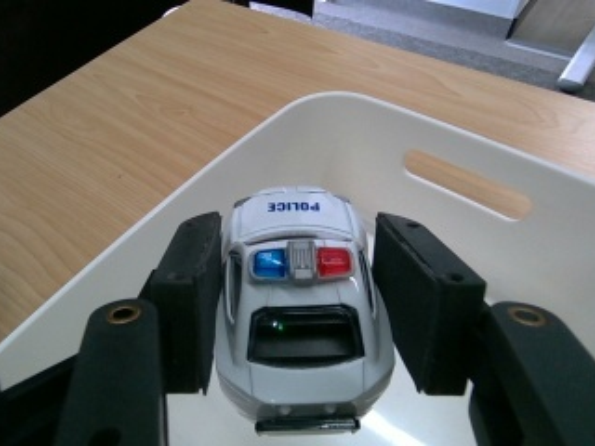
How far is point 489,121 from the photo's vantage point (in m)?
0.358

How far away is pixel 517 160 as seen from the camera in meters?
0.204

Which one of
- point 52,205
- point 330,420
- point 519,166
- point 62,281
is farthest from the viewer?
point 52,205

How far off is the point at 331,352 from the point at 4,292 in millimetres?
290

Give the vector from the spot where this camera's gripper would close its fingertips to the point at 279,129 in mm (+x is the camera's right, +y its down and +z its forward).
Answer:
(-10, -60, 119)

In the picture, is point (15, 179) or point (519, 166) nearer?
point (519, 166)

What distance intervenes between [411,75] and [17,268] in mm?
384

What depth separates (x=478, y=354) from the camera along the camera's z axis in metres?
0.073

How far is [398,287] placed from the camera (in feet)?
0.286

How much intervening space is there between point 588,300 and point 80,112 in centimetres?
43.1

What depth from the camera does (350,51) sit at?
0.435 metres

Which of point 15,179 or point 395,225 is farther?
point 15,179

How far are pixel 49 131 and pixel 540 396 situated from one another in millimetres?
433

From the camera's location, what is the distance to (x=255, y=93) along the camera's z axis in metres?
0.395

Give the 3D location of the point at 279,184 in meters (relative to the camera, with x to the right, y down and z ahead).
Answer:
(-0.012, -0.024, 0.256)

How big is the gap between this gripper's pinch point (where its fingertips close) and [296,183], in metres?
0.161

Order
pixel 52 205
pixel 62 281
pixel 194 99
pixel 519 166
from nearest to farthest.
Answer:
pixel 519 166
pixel 62 281
pixel 52 205
pixel 194 99

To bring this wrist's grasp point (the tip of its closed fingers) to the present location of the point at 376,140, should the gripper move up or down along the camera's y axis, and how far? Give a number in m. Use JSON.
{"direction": "up", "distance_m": 0.056}

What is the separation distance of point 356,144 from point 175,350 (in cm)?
20.5

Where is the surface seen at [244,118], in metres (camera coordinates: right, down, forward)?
(-0.050, -0.098, 0.373)

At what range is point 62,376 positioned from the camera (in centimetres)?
6.1

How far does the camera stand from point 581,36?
151.1 centimetres

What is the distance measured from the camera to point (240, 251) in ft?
0.268

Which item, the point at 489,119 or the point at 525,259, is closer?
the point at 525,259

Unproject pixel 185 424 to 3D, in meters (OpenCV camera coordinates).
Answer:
(-0.061, 0.110, 0.215)

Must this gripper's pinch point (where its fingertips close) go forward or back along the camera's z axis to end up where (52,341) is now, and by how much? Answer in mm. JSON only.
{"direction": "forward", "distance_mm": 52}
